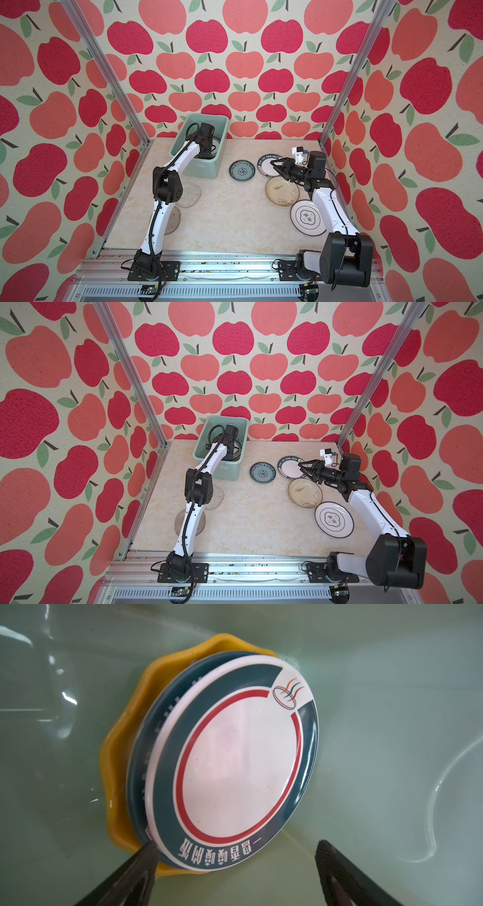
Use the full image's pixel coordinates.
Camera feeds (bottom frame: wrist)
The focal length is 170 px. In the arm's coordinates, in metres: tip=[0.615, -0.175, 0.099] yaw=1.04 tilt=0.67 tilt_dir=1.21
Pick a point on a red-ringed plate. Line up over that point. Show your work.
Red-ringed plate: pixel (243, 760)
Spot straight below the gripper: (199, 807)
Error right in the picture ≈ 0.042 m
Error up in the picture ≈ 0.023 m
Picture right, in the arm's axes = (cos(yaw), sin(yaw)) = (cos(1.04), sin(1.04)) = (0.506, 0.862)
Picture up, in the arm's axes = (-sin(yaw), cos(yaw)) = (-0.862, 0.506)
Move = error right × picture right + error up × picture up = 0.042 × (0.506, 0.862) + 0.023 × (-0.862, 0.506) = (0.001, 0.048) m
New position = tip + move = (0.615, -0.175) + (0.001, 0.048) = (0.616, -0.127) m
Distance to move = √(0.001² + 0.048²) = 0.048 m
Lined up already (within 0.02 m)? 0.048 ≥ 0.02, so no
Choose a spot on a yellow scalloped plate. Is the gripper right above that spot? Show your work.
Yellow scalloped plate: pixel (123, 765)
Spot straight below the gripper: (199, 807)
Error right in the picture ≈ -0.039 m
Error up in the picture ≈ 0.039 m
Picture right, in the arm's axes = (cos(yaw), sin(yaw)) = (cos(1.04), sin(1.04)) = (0.506, 0.862)
Picture up, in the arm's axes = (-sin(yaw), cos(yaw)) = (-0.862, 0.506)
Move = error right × picture right + error up × picture up = -0.039 × (0.506, 0.862) + 0.039 × (-0.862, 0.506) = (-0.053, -0.014) m
New position = tip + move = (0.615, -0.175) + (-0.053, -0.014) = (0.562, -0.189) m
Distance to move = √((-0.053)² + (-0.014)²) = 0.055 m
Lined up (within 0.02 m)? 0.055 ≥ 0.02, so no
